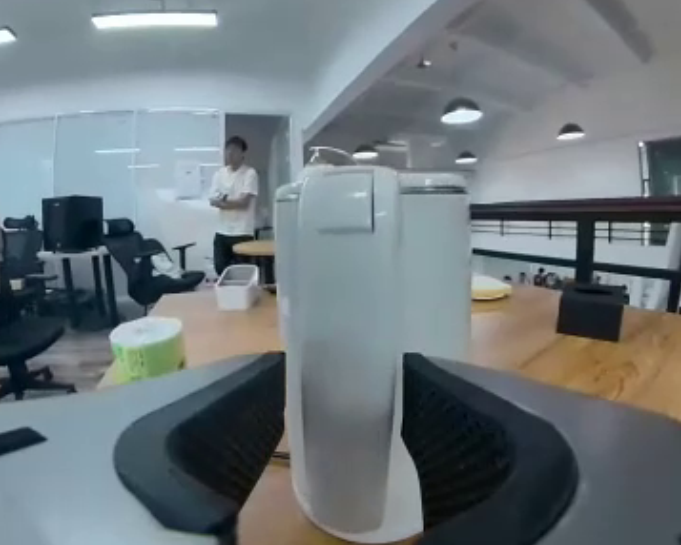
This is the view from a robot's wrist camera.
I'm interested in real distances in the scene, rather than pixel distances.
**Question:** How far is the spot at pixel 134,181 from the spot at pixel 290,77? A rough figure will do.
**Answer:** Around 2.7 metres.

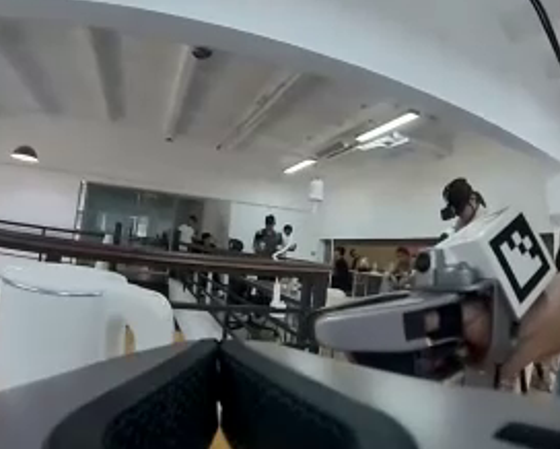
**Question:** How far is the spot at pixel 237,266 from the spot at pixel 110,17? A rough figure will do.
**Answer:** Around 1.5 metres.

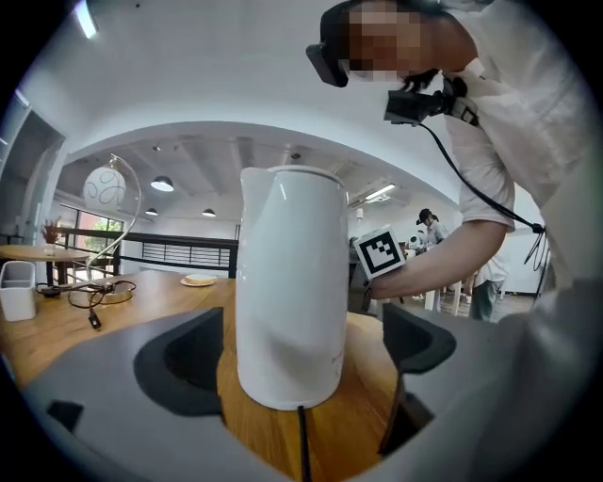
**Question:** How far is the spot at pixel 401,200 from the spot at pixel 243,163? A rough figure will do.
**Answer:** Around 5.7 metres.

